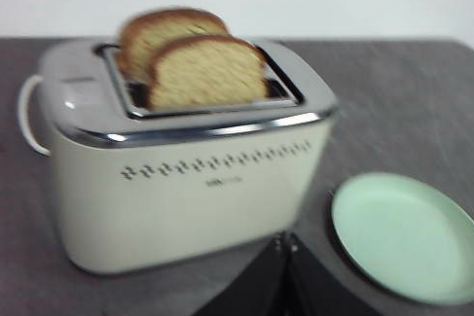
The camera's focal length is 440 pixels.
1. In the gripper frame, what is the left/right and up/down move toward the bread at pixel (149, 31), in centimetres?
11.5 cm to the left and 4.2 cm up
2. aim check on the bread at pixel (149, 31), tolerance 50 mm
no
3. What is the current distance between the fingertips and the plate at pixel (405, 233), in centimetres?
44.6 cm
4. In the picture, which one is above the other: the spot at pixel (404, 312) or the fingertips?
the fingertips
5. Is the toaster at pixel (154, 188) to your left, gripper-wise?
yes
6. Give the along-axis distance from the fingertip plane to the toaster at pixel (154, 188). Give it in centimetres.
20.9 cm
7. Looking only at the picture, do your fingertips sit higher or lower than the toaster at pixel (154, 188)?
lower
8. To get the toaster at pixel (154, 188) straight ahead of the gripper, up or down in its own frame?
down
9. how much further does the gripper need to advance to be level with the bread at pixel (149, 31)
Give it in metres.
0.274 m
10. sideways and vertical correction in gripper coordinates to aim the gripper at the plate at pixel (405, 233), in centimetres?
14.8 cm to the right and 20.7 cm down
